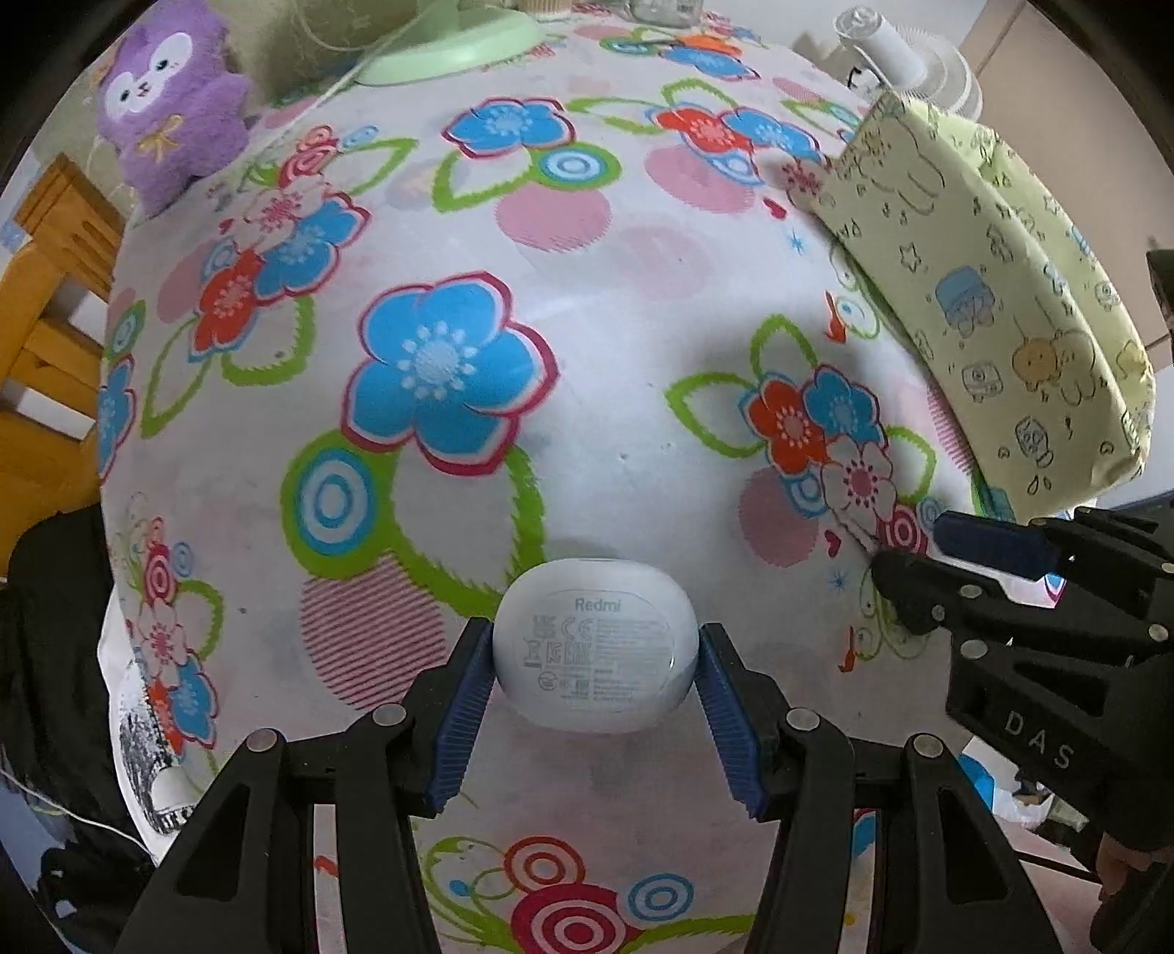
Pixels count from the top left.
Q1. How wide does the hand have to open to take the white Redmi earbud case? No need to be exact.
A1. 51 millimetres.

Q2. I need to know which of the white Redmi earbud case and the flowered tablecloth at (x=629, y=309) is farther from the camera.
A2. The flowered tablecloth.

